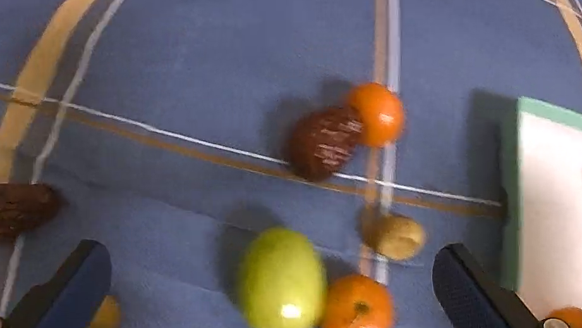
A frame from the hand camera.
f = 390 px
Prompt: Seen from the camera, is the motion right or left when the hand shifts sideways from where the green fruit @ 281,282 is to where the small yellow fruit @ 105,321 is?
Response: left

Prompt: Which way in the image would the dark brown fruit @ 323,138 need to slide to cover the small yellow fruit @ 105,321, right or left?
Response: left

